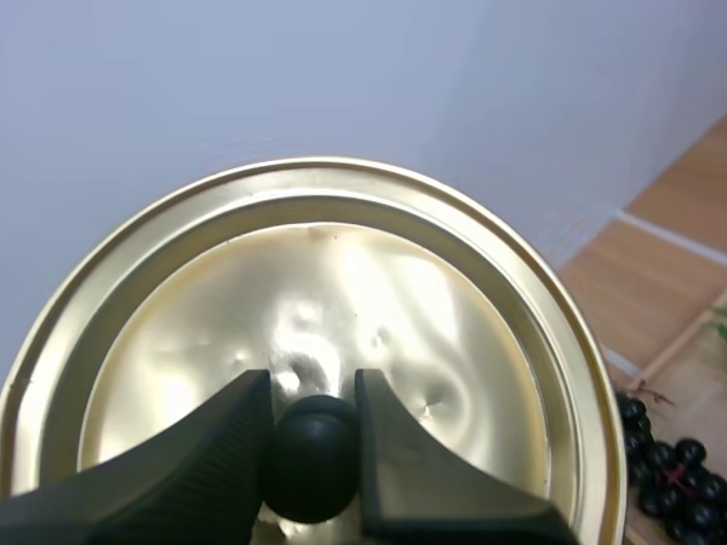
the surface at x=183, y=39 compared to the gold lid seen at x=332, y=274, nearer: The gold lid seen at x=332, y=274.
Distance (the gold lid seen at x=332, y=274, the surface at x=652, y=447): 34.2 cm.
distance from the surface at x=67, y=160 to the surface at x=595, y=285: 52.3 cm.
